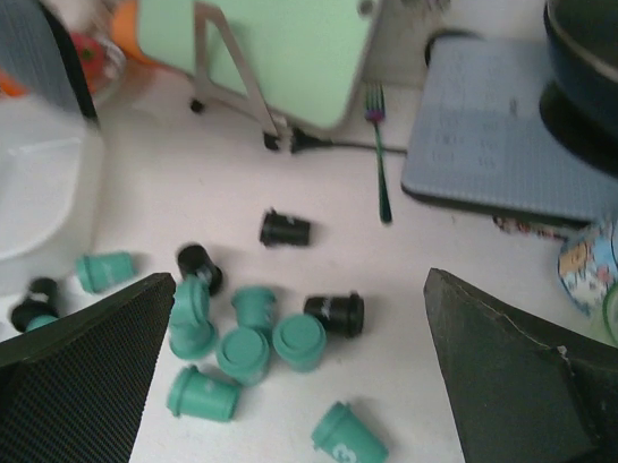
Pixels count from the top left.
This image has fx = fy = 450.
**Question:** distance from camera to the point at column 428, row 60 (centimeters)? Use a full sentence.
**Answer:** The z-distance from the camera to the point at column 428, row 60 is 54.2 cm.

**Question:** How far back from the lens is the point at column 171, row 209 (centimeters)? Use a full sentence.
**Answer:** The point at column 171, row 209 appears at a camera distance of 45.3 cm.

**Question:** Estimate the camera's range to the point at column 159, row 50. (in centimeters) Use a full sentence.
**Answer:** In camera coordinates, the point at column 159, row 50 has a depth of 55.9 cm.

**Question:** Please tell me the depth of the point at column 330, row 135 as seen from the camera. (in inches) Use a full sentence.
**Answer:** Measured from the camera, the point at column 330, row 135 is 19.9 in away.

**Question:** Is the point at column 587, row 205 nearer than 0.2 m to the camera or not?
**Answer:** No

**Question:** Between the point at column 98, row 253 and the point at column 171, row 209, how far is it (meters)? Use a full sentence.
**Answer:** The segment joining the point at column 171, row 209 and the point at column 98, row 253 has a length of 0.082 m.

